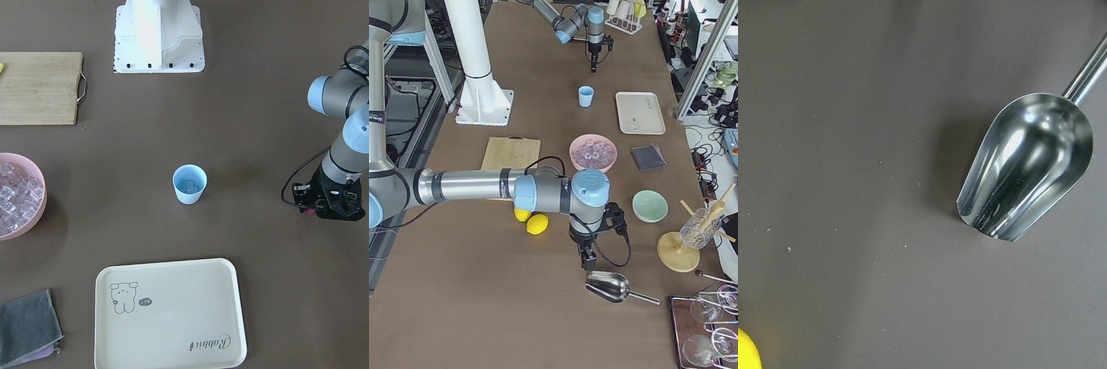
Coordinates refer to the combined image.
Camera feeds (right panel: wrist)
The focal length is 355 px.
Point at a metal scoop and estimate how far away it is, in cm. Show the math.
Location: (1030, 166)
Opposite edges: (1014, 100), (1092, 138)
Span in pixels = √((1092 - 1014)² + (138 - 100)²) = 87 px
Physical span ≈ 7.8 cm
Distance = focal length × physical span / span in pixels = 355 × 7.8 / 87 = 31.8 cm
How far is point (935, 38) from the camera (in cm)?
35.2
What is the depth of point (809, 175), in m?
0.35
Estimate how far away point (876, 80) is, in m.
0.35
